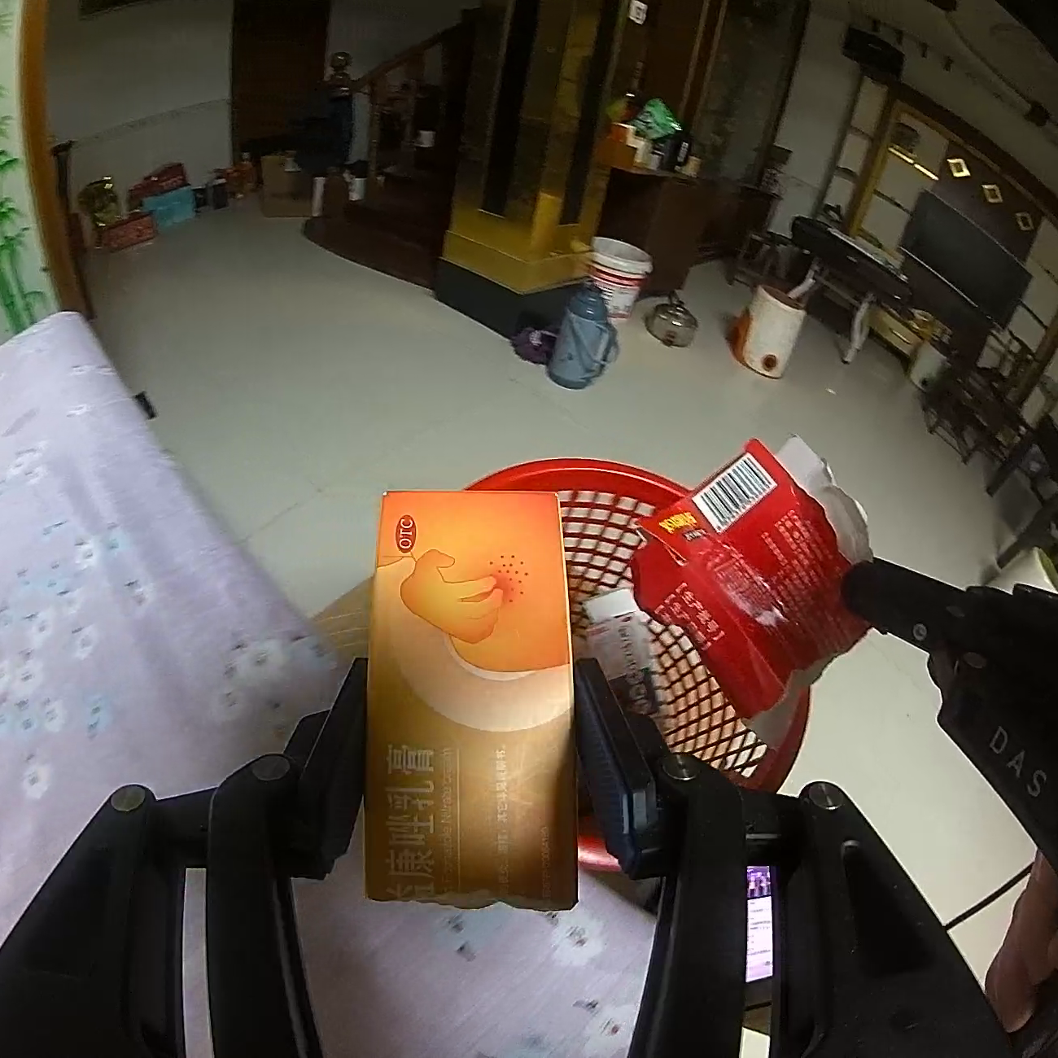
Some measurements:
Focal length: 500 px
3D dist the red carton at (749, 579) to the tall orange medicine box at (471, 684): 10.7 centimeters
the red carton/the tall orange medicine box closer to camera: the tall orange medicine box
the tall orange medicine box breadth: 4.5 centimeters
